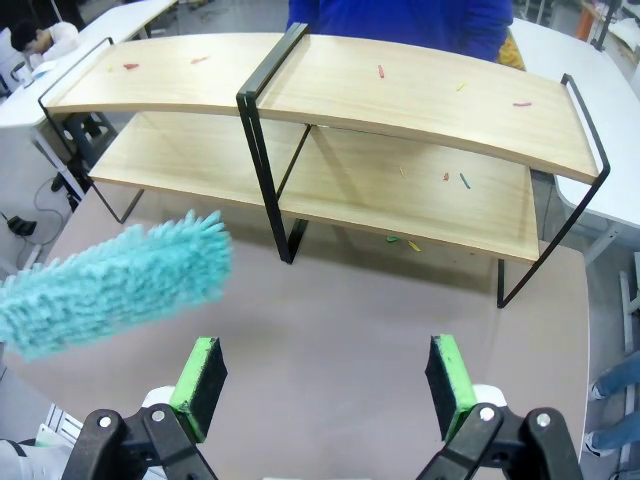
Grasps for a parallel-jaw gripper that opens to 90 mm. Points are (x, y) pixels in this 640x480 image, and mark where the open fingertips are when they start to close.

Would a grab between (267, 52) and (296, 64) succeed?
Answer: Yes

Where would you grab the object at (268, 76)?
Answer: [[254, 62], [300, 65]]

